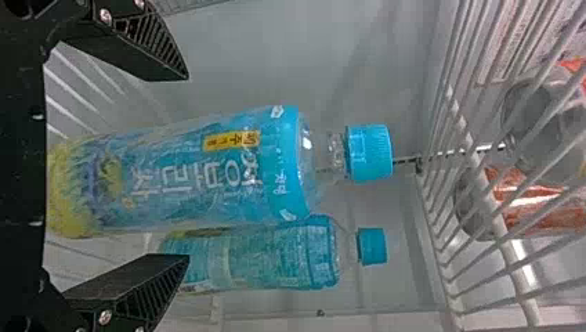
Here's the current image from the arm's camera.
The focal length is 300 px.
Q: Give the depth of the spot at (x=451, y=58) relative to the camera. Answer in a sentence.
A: The camera sees the spot at (x=451, y=58) at a depth of 25.2 centimetres.
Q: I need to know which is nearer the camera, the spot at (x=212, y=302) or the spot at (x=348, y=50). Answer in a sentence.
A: In this photo, of the spot at (x=212, y=302) and the spot at (x=348, y=50), the one closer to the camera is the spot at (x=348, y=50).
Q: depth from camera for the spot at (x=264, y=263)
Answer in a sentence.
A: Looking through the camera, the spot at (x=264, y=263) is about 24.8 centimetres away.
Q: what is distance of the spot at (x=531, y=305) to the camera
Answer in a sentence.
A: The range from the camera to the spot at (x=531, y=305) is 17.8 centimetres.
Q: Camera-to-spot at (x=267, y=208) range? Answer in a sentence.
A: The estimated depth of the spot at (x=267, y=208) from the camera is 15.2 centimetres.
